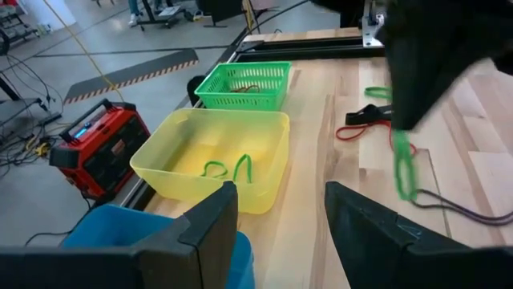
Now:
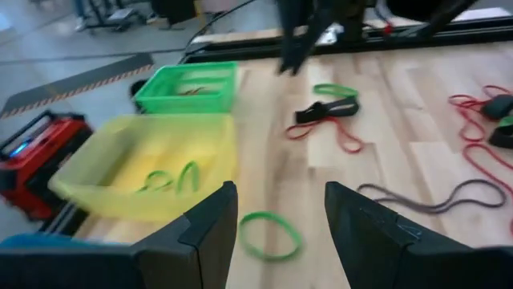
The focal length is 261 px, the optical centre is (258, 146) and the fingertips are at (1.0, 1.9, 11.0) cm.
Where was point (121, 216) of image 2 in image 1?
[182, 199]
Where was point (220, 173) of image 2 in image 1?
[277, 168]
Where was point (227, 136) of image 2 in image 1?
[280, 134]
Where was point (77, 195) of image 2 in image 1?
[146, 177]
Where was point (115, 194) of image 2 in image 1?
[178, 179]
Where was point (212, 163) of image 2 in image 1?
[265, 158]
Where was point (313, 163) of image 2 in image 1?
[364, 164]
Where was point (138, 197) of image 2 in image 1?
[197, 183]
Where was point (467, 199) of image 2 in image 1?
out of view
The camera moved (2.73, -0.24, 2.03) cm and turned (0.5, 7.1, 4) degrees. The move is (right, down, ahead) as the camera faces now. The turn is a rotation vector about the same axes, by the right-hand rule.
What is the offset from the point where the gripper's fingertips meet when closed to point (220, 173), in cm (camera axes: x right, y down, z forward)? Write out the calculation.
Same point in image 1: (277, 168)
Lens distortion: small
Without the rotation = (277, 168) rotated by (-0.5, -7.1, -4) degrees = (246, 170)
Parallax in x = 246 - 220 = 26 px
Pixels from centre = 246 - 258 = -12 px
Depth = (focal length * move right - pixels from centre * move ahead) / parallax = (261 * 2.73 - (-12) * 2.03) / 26 = (712.53 - (-24.36)) / 26 = 736.89 / 26 = 28.3 cm
Right of the camera = (x - centre x) * depth / focal length = (220 - 258) * 28.3 / 261 = -4.1 cm
Down from the camera = (y - centre y) * depth / focal length = (173 - 146) * 28.3 / 261 = 2.9 cm
From the fingertips = (right, down, depth) - fingertips = (-4.1, 2.9, 28.3) - (1.0, 1.9, 11.0) = (-5.1, 1.0, 17.3) cm
Would closing now pinch that exact spot? no
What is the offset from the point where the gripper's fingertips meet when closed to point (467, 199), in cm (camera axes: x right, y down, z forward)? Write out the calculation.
Same point in image 1: out of view, so can't triangulate
Estimated depth ~ 26.7 cm
Right of the camera ~ 21.7 cm
Down from the camera ~ 5.5 cm
From the fingertips = (right, down, depth) - fingertips = (21.7, 5.5, 26.7) - (1.0, 1.9, 11.0) = (20.7, 3.6, 15.7) cm
Would closing now pinch that exact spot? no
